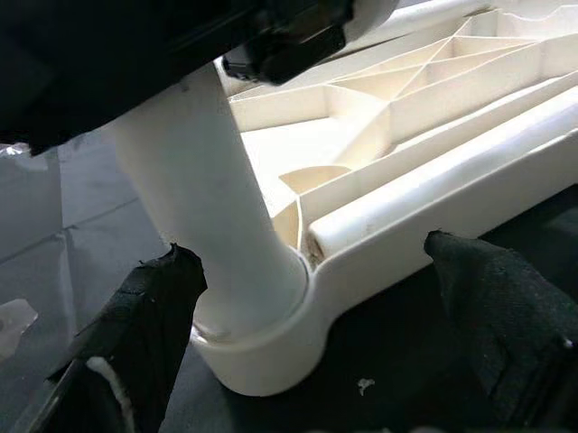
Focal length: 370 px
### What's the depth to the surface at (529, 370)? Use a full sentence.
The depth at the surface at (529, 370) is 0.063 m.

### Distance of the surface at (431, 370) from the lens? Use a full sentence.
Measured from the camera, the surface at (431, 370) is 0.137 m away.

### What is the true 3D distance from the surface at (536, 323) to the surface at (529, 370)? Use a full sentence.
The surface at (536, 323) and the surface at (529, 370) are 0.009 m apart.

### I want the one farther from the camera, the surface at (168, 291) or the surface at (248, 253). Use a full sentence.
Between the surface at (168, 291) and the surface at (248, 253), the more distant from the lens is the surface at (248, 253).

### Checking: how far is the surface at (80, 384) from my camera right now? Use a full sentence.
From the lens, the surface at (80, 384) is about 0.056 m away.

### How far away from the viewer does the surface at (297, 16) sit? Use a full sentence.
The distance from the camera to the surface at (297, 16) is 0.077 m.

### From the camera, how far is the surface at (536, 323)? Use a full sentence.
The surface at (536, 323) is at a depth of 0.062 m.

